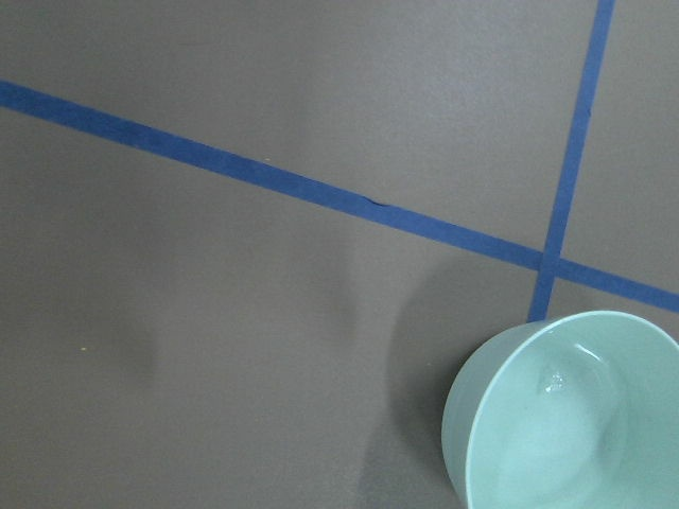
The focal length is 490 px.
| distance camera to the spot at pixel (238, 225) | 21 cm |
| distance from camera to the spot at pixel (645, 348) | 21 cm |
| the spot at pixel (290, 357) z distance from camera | 21 cm |
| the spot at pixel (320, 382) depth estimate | 22 cm |
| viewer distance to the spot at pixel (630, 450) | 23 cm |
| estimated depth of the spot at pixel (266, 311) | 21 cm |
